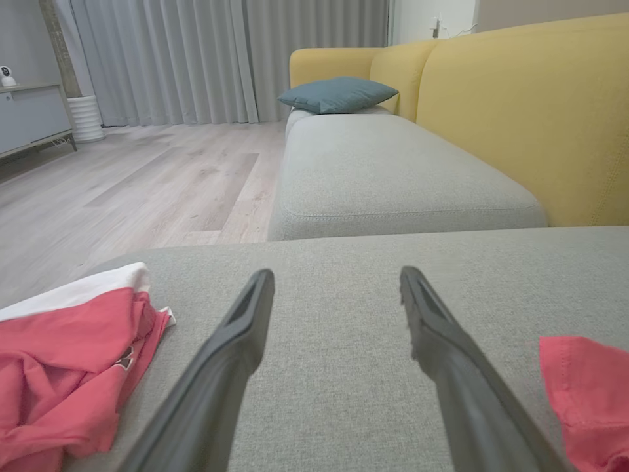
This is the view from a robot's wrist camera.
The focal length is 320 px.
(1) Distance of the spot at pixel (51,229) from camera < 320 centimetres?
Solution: Yes
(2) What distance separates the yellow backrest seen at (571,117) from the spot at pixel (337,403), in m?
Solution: 0.716 metres
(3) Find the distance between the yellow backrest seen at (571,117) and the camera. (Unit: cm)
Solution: 59.6 centimetres
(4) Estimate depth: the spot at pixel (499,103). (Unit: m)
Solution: 0.844 metres
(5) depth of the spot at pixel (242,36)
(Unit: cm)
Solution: 327.2 centimetres
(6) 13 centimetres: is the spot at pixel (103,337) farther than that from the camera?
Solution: Yes
